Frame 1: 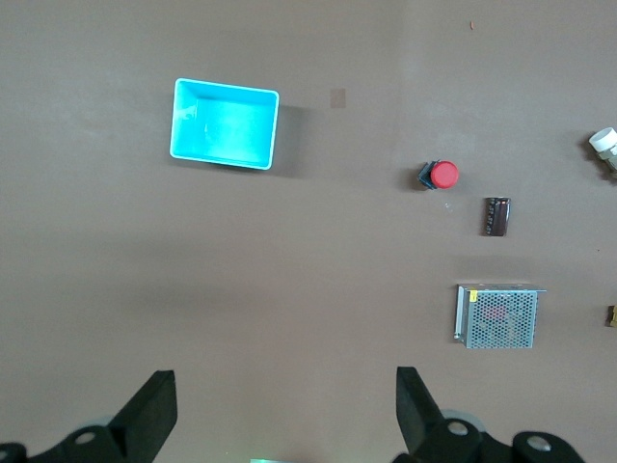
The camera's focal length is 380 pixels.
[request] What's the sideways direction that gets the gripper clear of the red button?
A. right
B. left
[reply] B
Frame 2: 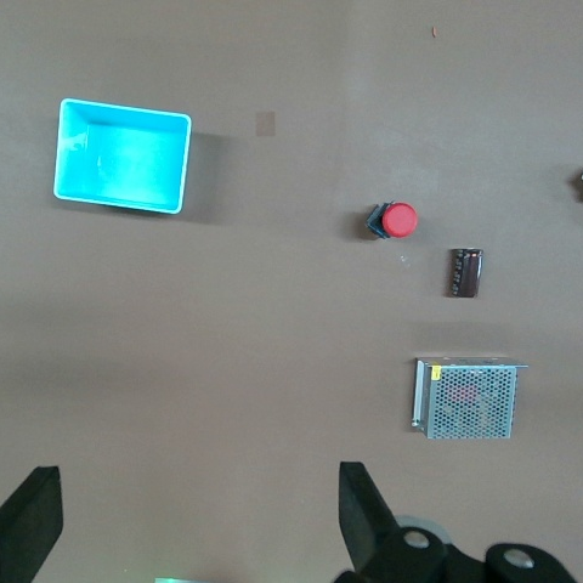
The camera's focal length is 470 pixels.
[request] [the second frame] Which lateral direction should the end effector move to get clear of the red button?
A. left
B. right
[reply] A
